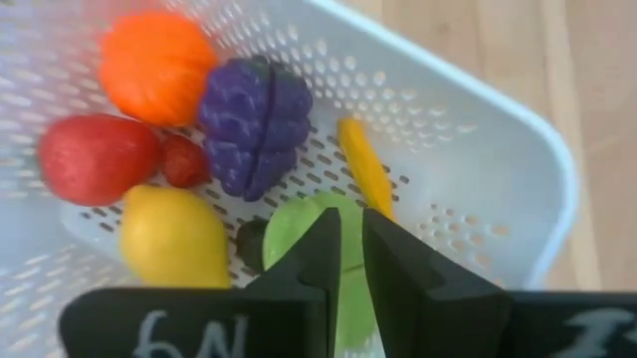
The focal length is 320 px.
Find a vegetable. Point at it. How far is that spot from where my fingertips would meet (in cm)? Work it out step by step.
Where the fingertips would meet: at (348, 231), depth ≈ 10.9 cm
Vegetable: at (98, 148), depth ≈ 13.6 cm
Forward = object depth − fingertip depth = 13.6 − 10.9 = 2.7 cm
Right of the fingertips ≈ -10.4 cm
Down from the fingertips ≈ -3.0 cm
Total distance = √(forward² + right² + down²) = √(2.7² + (-10.4)² + (-3.0)²) = 11.2 cm
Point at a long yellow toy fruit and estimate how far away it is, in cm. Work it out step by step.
Pixel: (365, 167)
Opposite edges: (353, 176), (380, 163)
Apparent size = √((380 − 353)² + (176 − 163)²) = 30 px
True size ≈ 1.5 cm
Distance from the camera = focal length × true size / apparent size = 320 × 1.5 / 30 = 16.0 cm
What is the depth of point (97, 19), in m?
0.14
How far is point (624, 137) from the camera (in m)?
0.17
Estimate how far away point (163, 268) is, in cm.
13.6
